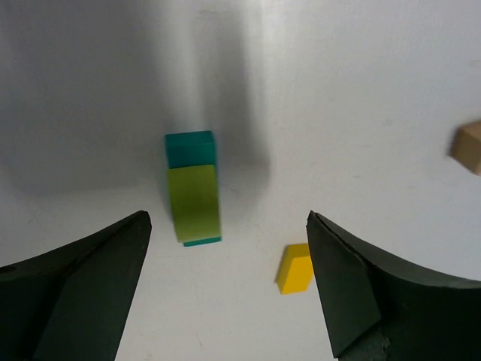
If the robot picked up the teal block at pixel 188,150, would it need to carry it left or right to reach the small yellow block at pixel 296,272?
Right
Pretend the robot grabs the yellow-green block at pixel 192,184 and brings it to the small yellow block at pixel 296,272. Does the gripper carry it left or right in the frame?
Right
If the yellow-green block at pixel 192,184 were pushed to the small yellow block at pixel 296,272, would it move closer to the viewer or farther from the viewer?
Farther
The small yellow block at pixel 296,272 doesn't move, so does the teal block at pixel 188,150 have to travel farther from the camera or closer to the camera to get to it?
Farther
